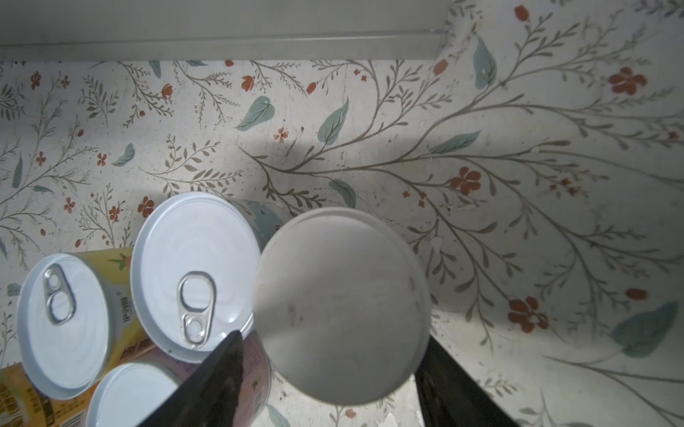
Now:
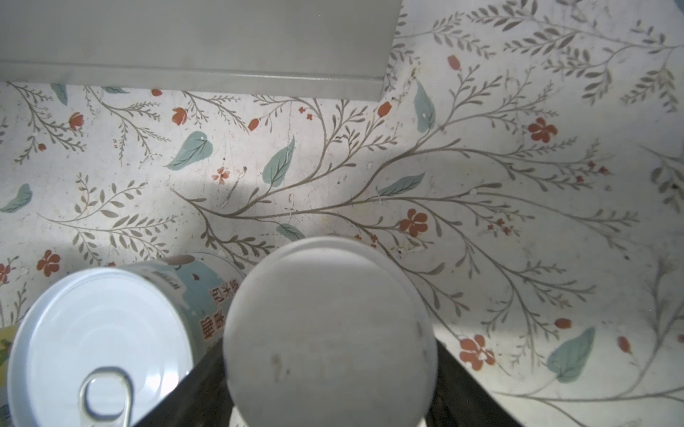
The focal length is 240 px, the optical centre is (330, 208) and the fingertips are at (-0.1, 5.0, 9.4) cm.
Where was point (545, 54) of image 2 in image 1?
out of view
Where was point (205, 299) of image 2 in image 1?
[269, 228]
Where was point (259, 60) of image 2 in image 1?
[322, 22]
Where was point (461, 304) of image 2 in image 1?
[513, 265]
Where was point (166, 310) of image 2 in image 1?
[243, 230]
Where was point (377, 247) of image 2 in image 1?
[425, 204]
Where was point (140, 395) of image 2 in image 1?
[220, 295]
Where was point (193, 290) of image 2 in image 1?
[260, 220]
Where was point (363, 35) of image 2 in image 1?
out of view
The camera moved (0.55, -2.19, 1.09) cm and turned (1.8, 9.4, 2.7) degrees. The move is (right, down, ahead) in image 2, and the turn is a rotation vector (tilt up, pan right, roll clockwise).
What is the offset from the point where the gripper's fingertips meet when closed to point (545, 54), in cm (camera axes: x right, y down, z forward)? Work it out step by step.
Same point in image 1: out of view, so can't triangulate
Depth by eye ≈ 14.4 cm
Right of the camera ≈ 13.0 cm
Down from the camera ≈ -8.6 cm
From the fingertips = (right, down, depth) - fingertips = (13.0, -8.6, 14.4) - (-0.1, 5.0, 9.4) = (13.1, -13.6, 5.0) cm
Between the fingers? no
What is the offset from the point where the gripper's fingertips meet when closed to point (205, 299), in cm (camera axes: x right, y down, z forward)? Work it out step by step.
Same point in image 1: (269, 228)
Lens distortion: small
Without the rotation = (269, 228) rotated by (-1.8, -9.4, -2.7) degrees = (226, 241)
Shift in y = 241 - 299 = -58 px
Pixels from centre = 241 - 208 = 33 px
Depth = (focal length * move down - pixels from centre * move ahead) / shift = (240 * (-2.19) - 33 * 1.09) / (-58) = (-525.6 - 35.97) / (-58) = -561.57 / (-58) = 9.7 cm
Right of the camera ≈ -5.0 cm
Down from the camera ≈ 3.5 cm
From the fingertips = (right, down, depth) - fingertips = (-5.0, 3.5, 9.7) - (-0.1, 5.0, 9.4) = (-4.9, -1.5, 0.3) cm
Between the fingers? maybe
